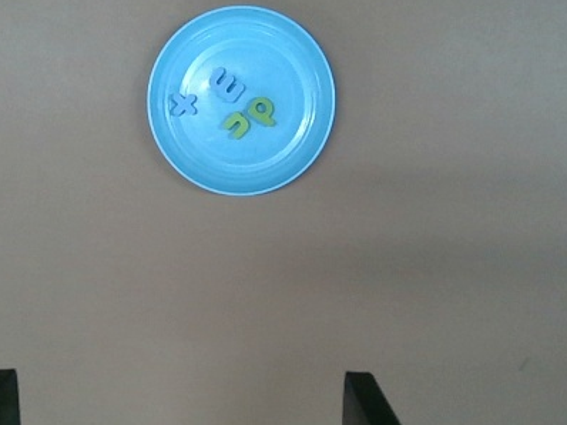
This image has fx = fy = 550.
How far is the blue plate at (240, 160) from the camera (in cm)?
57.9
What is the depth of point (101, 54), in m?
0.608
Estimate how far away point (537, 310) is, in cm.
63.8
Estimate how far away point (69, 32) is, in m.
0.605
